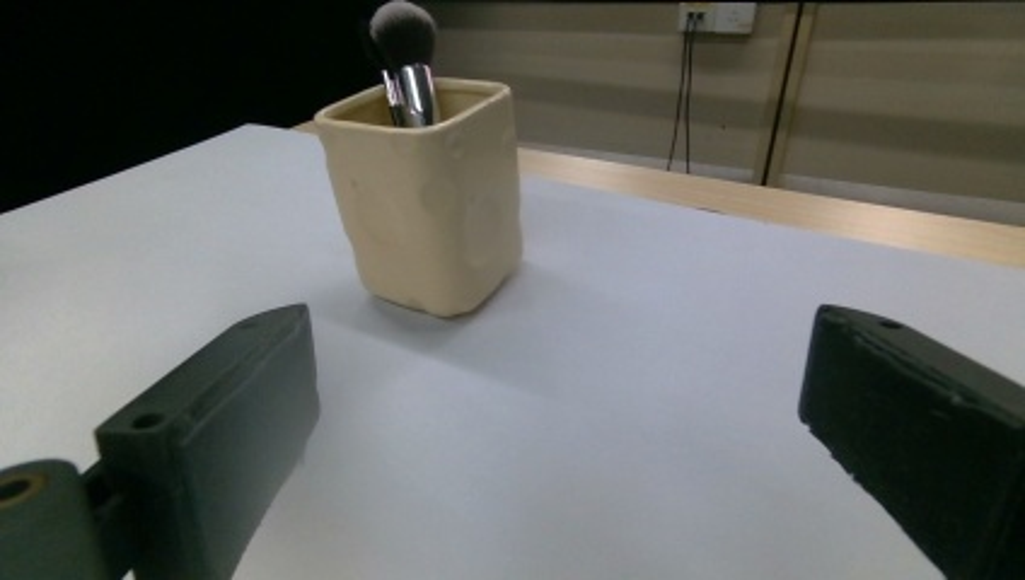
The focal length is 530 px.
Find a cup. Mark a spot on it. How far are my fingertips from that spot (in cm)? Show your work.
Where the fingertips would meet: at (553, 319), depth ~ 11.2 cm
Cup: at (426, 192), depth ~ 24.0 cm
Ahead = object depth - fingertip depth = 24.0 - 11.2 = 12.8 cm
Right of the fingertips ~ -4.8 cm
Down from the fingertips ~ -5.1 cm
Straight-line distance = sqrt(ahead**2 + right**2 + down**2) = sqrt(12.8**2 + (-4.8)**2 + (-5.1)**2) = 14.6 cm
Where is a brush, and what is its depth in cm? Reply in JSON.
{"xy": [404, 56], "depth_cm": 28.2}
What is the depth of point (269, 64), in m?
0.997
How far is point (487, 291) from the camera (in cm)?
29.1
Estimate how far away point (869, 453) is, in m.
0.078
